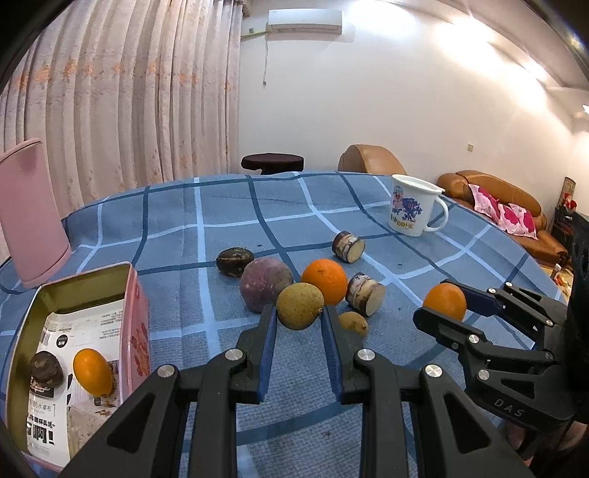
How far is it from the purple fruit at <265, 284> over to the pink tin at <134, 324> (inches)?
4.6 in

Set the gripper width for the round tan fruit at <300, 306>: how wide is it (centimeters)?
2.4 cm

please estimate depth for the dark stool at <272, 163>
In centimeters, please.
197.1 cm

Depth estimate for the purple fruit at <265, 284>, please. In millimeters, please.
187 mm

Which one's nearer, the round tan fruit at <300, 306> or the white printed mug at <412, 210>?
the round tan fruit

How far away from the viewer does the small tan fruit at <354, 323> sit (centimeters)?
17.7 cm

